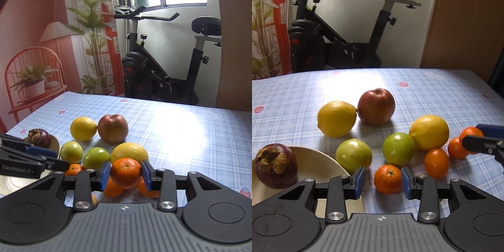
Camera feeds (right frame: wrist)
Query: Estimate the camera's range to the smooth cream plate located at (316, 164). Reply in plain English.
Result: The smooth cream plate located at (316, 164) has a depth from the camera of 19.3 cm.
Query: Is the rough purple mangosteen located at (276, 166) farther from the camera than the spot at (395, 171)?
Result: no
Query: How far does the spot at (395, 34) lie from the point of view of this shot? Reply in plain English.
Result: In this image, the depth of the spot at (395, 34) is roughly 105.7 cm.
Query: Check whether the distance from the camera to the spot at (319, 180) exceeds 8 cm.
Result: yes
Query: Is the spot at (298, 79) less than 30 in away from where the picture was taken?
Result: yes
